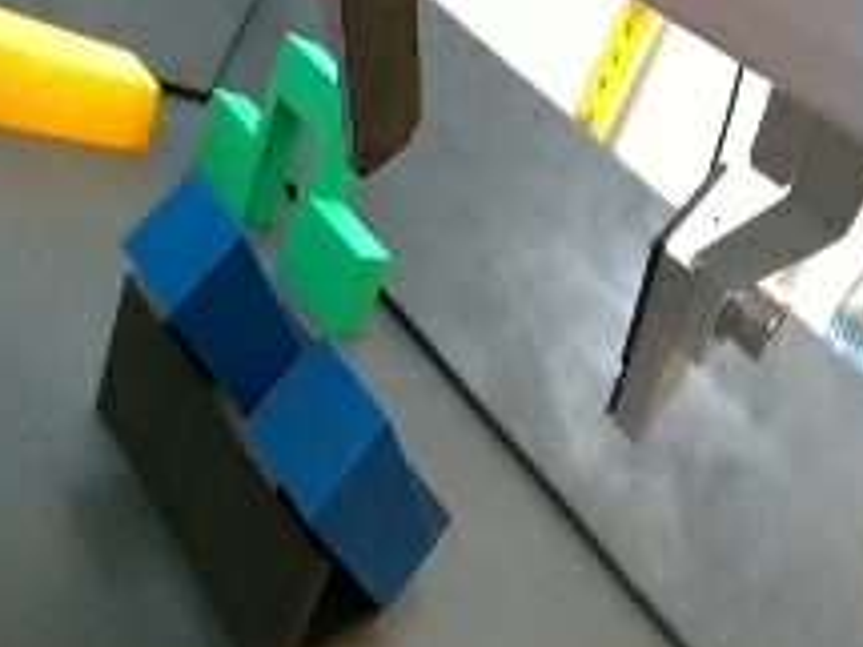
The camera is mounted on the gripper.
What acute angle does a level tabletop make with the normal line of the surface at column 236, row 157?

approx. 1°

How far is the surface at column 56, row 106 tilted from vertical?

approx. 1°

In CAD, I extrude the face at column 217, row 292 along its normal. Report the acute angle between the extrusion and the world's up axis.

approx. 90°

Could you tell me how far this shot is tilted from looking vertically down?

approx. 70°

